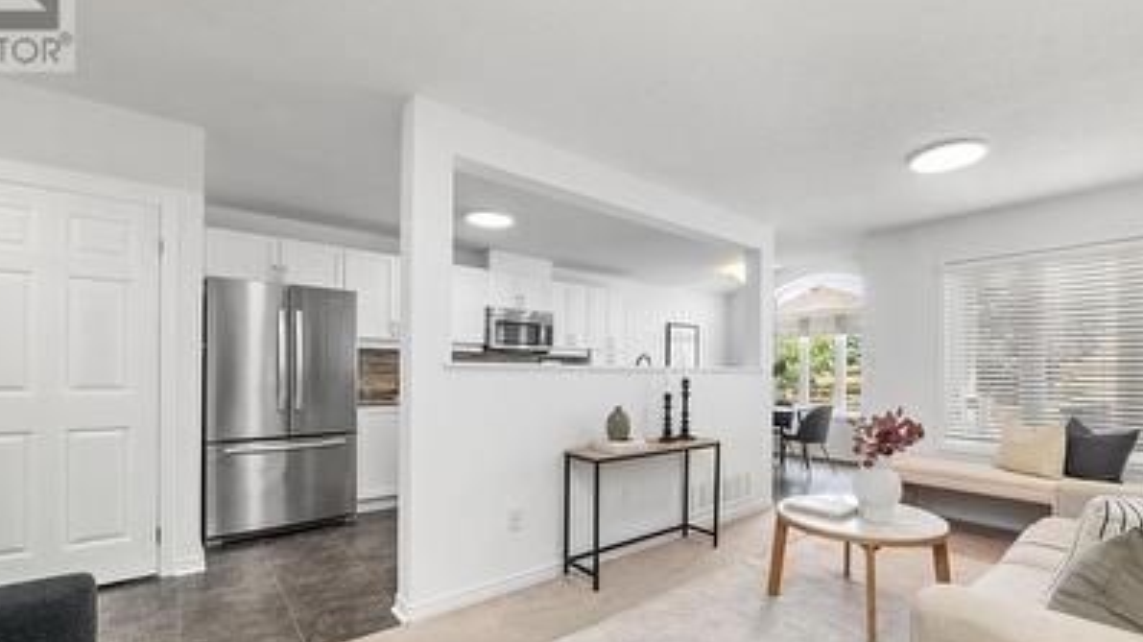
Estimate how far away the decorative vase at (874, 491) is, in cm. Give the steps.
Edge pixels: (877, 462), (877, 522)
Physical span ≈ 27.6 cm
Span in the image = 522 − 462 = 60 px
Focal length ≈ 550 px
Distance = focal length × physical span ÷ span in the image = 550 × 27.6 ÷ 60 = 253.0 cm
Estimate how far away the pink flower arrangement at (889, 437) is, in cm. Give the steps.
Edge pixels: (853, 451), (922, 424)
Physical span ≈ 34.4 cm
Span in the image = √((922 − 853)² + (451 − 424)²) = 74 px
Distance = focal length × physical span ÷ span in the image = 550 × 34.4 ÷ 74 = 255.7 cm
